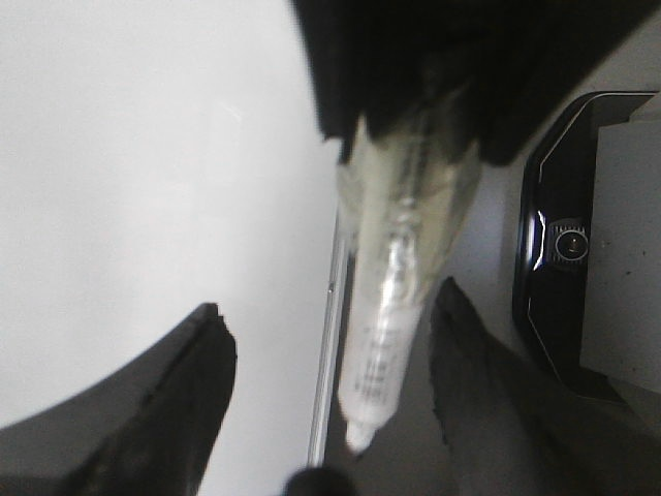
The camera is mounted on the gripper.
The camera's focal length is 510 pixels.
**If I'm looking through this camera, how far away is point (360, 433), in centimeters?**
About 10.8 cm

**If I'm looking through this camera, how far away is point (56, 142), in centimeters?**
About 26.2 cm

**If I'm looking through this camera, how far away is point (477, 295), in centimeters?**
About 101.0 cm

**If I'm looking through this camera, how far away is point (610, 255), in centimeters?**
About 73.6 cm

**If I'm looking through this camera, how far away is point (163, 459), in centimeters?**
About 7.6 cm

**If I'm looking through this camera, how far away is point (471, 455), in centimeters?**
About 9.1 cm

